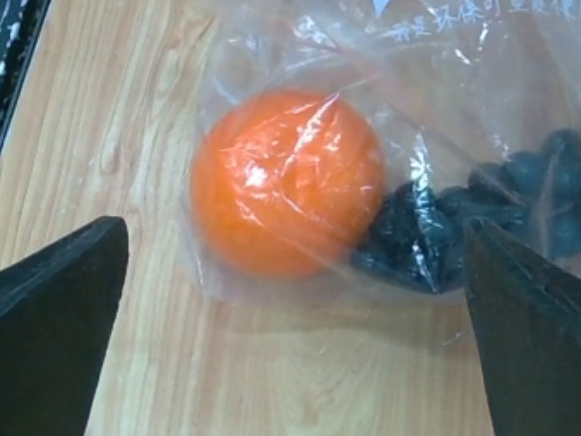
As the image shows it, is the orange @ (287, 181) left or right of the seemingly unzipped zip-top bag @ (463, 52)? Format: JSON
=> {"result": "left"}
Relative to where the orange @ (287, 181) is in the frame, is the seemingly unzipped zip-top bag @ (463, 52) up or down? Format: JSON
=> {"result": "up"}
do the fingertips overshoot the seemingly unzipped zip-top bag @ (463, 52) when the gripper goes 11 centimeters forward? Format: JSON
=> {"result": true}
